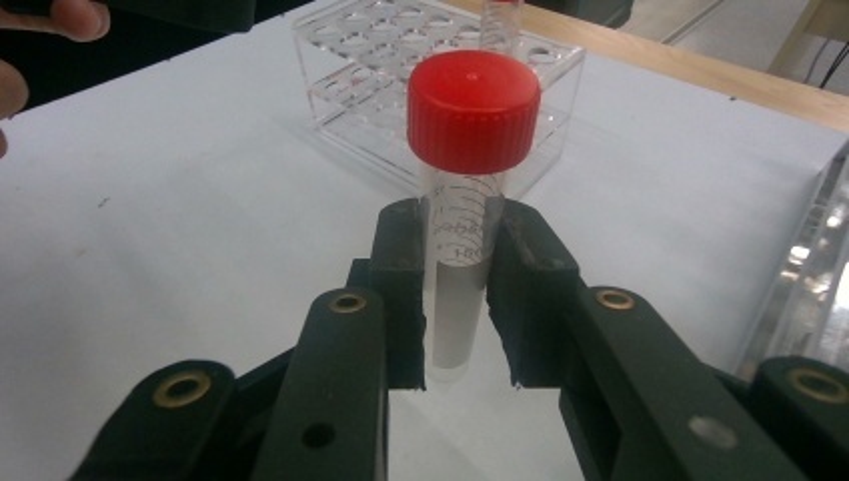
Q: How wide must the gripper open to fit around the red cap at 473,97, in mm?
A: Roughly 18 mm.
